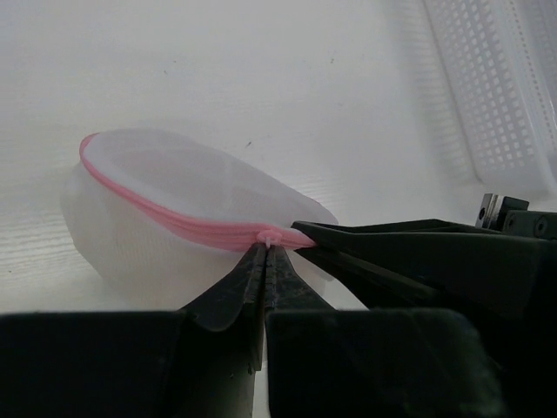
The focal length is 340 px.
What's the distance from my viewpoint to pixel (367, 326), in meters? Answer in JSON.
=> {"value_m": 0.03}
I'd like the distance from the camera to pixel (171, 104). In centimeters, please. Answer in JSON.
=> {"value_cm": 31}
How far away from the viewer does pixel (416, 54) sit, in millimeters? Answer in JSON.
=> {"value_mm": 423}
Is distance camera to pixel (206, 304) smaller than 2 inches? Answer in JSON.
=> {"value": false}
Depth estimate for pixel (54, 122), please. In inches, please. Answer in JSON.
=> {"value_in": 11}
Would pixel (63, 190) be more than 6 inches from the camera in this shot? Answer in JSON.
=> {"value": true}
